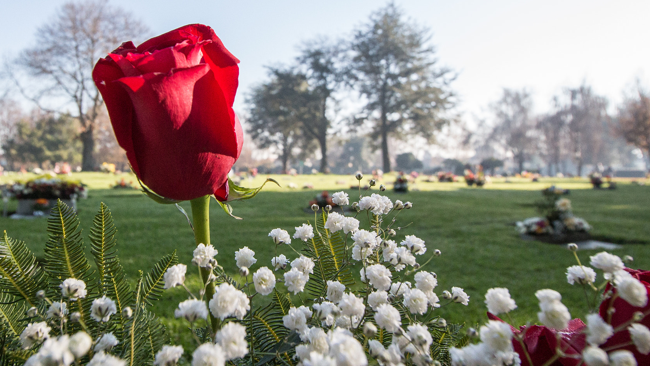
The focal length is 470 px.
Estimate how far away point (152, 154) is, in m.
0.159
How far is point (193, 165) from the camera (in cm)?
16.3
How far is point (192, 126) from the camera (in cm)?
16.1
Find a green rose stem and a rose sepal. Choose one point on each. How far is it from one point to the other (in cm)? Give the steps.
Green rose stem: pixel (204, 240), depth ≈ 17.7 cm
Rose sepal: pixel (239, 195), depth ≈ 19.4 cm
Difference in the image plane ≈ 1.9 cm
Depth difference = 19.4 − 17.7 = 1.7 cm
Total distance = √(difference in the image plane² + depth difference²) = √(1.9² + 1.7²) = 2.5 cm
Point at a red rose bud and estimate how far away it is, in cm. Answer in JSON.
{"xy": [175, 110], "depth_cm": 15.6}
